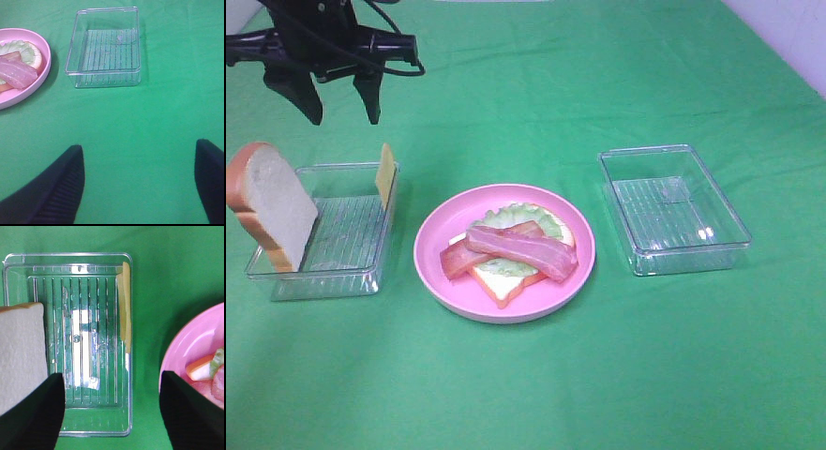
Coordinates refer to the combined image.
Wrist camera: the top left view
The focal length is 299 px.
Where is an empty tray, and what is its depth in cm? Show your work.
Pixel: (104, 47)
Edges: (69, 49), (140, 45)
Size in the image = sqrt((140 - 69)^2 + (49 - 45)^2) = 71 px
Physical size: about 12.5 cm
Distance from the camera = focal length * physical size / size in the image = 299 * 12.5 / 71 = 52.6 cm
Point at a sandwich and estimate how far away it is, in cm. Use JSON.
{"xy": [9, 69], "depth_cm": 48.4}
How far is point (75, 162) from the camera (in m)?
0.104
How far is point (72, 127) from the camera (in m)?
0.445
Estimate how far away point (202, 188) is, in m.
0.112
